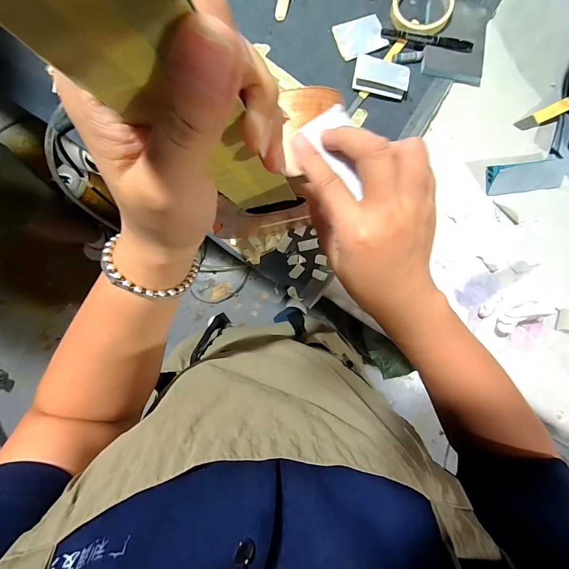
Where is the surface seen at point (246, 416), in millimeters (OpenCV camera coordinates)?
(-23, 80, 182)

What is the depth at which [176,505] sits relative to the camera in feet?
0.471

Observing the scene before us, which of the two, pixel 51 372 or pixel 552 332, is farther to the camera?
pixel 552 332

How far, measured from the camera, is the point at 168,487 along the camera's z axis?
0.481ft

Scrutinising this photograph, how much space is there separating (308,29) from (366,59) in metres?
0.105

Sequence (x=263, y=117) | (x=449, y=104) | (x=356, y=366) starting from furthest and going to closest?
(x=449, y=104) > (x=356, y=366) > (x=263, y=117)

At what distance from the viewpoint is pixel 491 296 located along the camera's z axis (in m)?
0.517

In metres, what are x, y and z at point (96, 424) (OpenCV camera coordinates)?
(-0.139, 0.103, 0.223)

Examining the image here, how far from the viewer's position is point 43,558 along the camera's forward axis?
13.2 cm

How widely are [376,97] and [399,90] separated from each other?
0.035 metres

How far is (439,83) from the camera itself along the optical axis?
49.9 cm

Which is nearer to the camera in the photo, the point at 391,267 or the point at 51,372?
the point at 391,267

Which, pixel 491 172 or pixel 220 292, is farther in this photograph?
pixel 220 292

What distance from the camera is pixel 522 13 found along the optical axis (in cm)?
51.8

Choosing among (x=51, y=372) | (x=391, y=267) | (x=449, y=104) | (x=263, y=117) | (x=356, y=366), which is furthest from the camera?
(x=449, y=104)

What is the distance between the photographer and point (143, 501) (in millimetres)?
141

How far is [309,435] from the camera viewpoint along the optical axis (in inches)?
6.90

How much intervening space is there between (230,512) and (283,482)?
3.0cm

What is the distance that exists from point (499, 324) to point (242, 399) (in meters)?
0.473

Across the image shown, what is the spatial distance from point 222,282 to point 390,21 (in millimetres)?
966

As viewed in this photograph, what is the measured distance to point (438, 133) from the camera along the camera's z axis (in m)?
0.509

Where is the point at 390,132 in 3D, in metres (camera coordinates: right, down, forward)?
(0.175, -0.251, 0.497)

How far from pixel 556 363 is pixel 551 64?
51.4 cm
